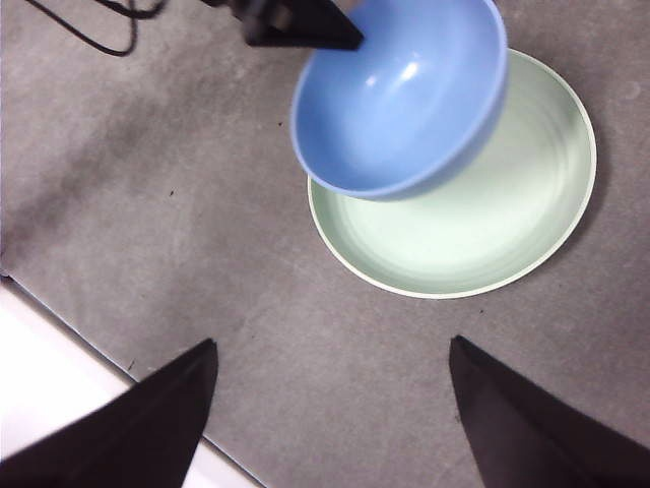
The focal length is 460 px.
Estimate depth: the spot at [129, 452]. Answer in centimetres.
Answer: roughly 8.0cm
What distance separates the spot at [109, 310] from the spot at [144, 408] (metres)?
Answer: roughly 0.375m
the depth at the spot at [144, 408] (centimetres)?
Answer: roughly 8.5cm
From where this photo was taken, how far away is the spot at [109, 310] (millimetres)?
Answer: roughly 419mm
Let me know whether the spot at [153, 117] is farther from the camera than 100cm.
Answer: nope
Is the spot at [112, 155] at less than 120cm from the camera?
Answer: yep
